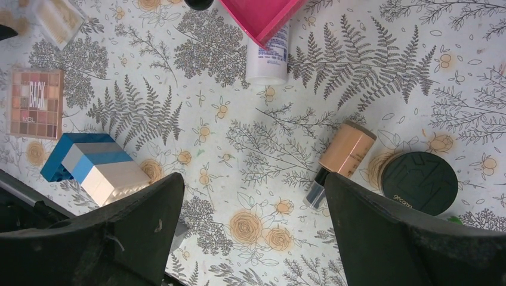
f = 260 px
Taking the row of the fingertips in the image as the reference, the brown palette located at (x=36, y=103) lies above it.
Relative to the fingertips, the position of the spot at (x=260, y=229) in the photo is lower.
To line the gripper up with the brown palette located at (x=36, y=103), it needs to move 33.8 cm left.
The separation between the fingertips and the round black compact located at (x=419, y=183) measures 17.5 cm.
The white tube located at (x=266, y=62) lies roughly 14.8 cm from the fingertips.
